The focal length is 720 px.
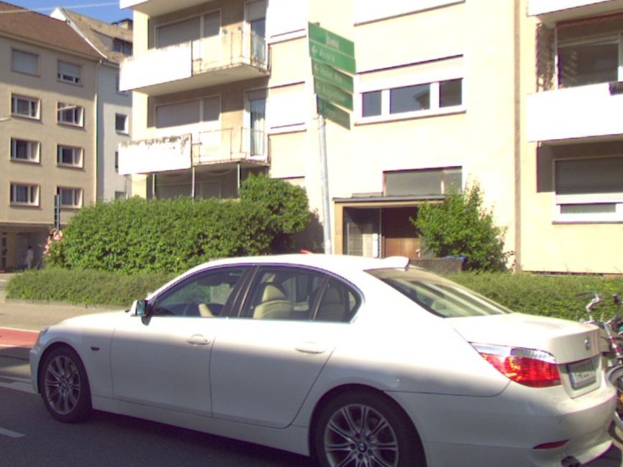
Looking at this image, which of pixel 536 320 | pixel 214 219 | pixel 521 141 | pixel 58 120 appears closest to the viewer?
pixel 536 320

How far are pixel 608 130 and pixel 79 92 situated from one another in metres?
38.2

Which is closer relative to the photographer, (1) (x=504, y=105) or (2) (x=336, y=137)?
(1) (x=504, y=105)

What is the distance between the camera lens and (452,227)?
1740 cm

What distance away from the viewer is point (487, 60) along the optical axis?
1890 centimetres

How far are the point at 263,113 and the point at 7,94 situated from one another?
86.4 feet

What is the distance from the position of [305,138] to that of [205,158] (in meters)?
3.03

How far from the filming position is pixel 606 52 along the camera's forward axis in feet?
71.6

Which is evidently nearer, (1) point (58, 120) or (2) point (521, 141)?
(2) point (521, 141)

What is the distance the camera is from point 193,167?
22094 millimetres

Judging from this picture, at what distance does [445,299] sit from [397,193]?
568 inches

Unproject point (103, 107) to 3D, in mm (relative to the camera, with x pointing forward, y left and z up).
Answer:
(49196, 14633, 8645)

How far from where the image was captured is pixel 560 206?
61.0ft

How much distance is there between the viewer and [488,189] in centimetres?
1868

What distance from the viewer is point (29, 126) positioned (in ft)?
143

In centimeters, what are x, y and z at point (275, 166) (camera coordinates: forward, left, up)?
(2202, 113, 198)

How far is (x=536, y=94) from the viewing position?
17189 millimetres

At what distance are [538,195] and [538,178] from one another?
413mm

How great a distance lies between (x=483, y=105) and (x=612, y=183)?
11.1 feet

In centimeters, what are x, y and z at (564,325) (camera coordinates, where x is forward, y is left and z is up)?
(413, -130, -47)

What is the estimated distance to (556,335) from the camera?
4.13 m

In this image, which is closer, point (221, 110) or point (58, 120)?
point (221, 110)

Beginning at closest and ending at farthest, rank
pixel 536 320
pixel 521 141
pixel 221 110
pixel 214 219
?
pixel 536 320, pixel 214 219, pixel 521 141, pixel 221 110
